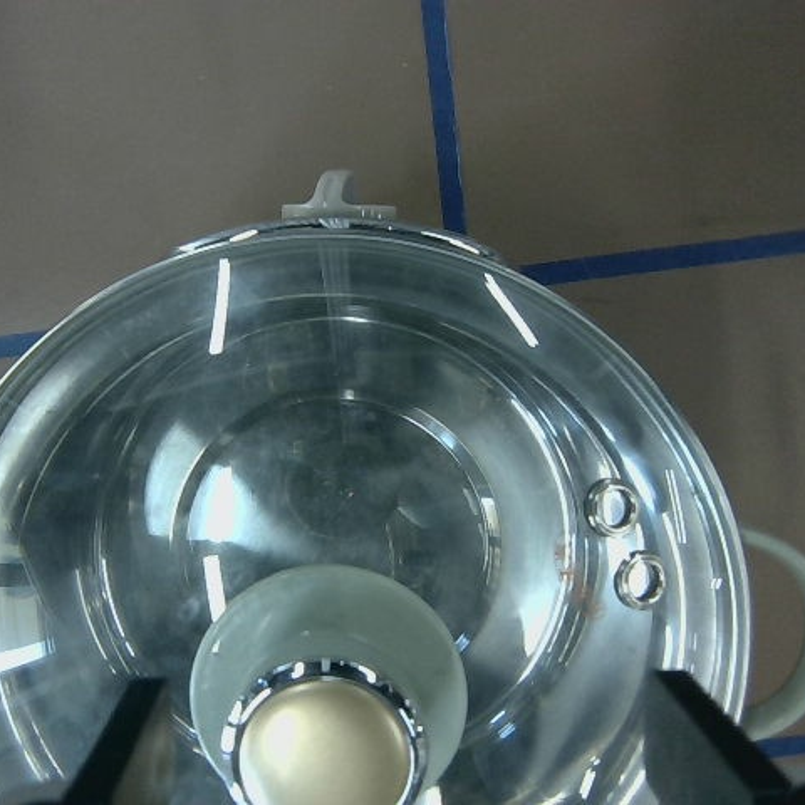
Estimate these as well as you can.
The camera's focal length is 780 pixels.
### distance from fingertips to the lid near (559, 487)? Use a full sentence.
The Euclidean distance from the gripper fingertips to the lid is 10.9 cm.

